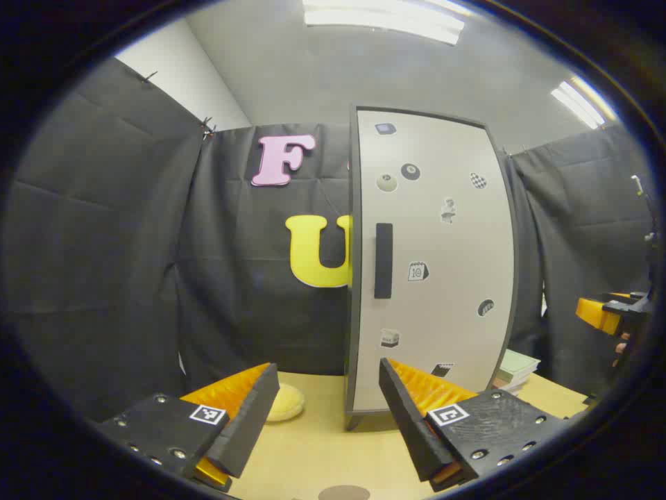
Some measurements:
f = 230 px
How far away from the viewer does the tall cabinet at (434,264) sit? Estimated at 37.5 centimeters.
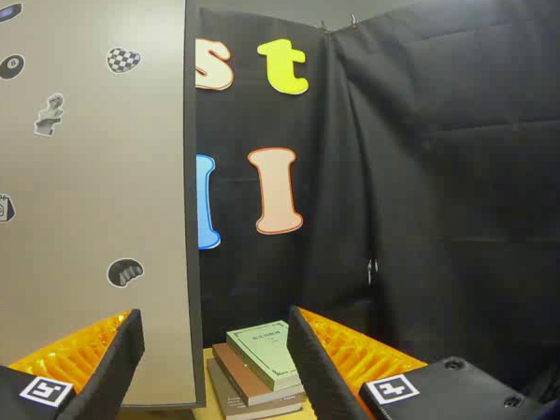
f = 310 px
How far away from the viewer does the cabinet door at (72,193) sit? Estimated at 30.1 centimeters.
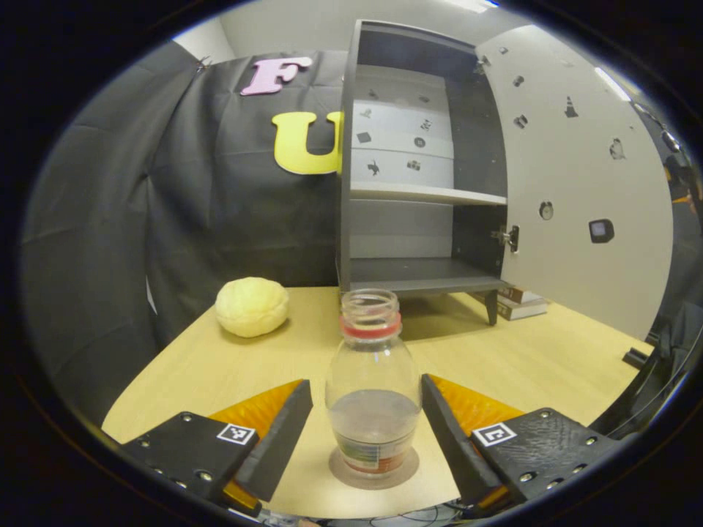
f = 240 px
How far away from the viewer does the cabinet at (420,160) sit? Estimated at 64.2 centimeters.
